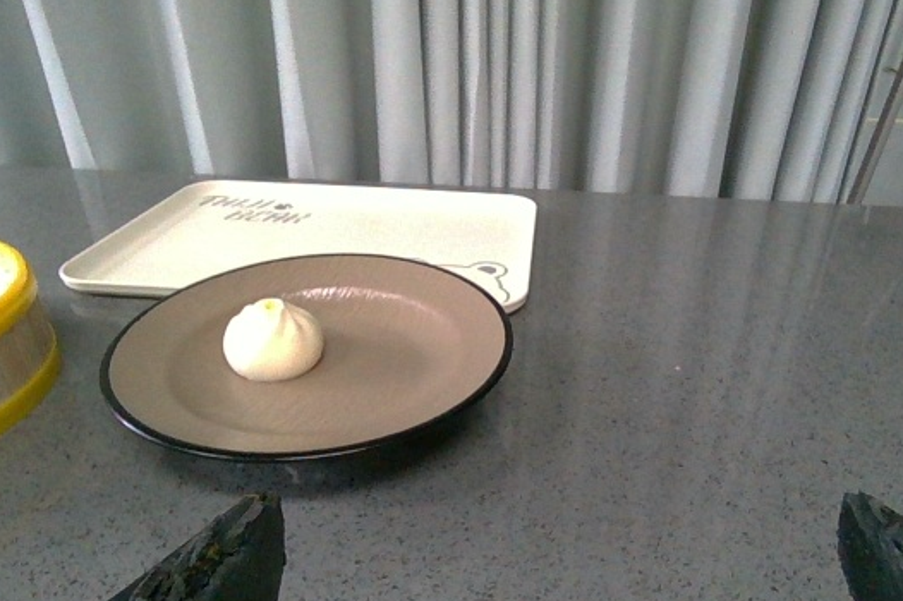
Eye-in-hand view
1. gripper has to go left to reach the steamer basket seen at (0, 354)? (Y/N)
Y.
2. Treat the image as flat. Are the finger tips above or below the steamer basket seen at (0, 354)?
Below.
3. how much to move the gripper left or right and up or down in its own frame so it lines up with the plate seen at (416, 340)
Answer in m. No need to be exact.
Left 0.06 m, down 0.13 m.
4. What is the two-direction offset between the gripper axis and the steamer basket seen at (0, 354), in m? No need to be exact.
Left 0.28 m, down 0.11 m.
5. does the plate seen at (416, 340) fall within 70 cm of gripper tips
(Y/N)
Y.
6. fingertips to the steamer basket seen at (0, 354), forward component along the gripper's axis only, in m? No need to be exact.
0.25 m.
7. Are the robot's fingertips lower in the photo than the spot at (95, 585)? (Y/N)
N.
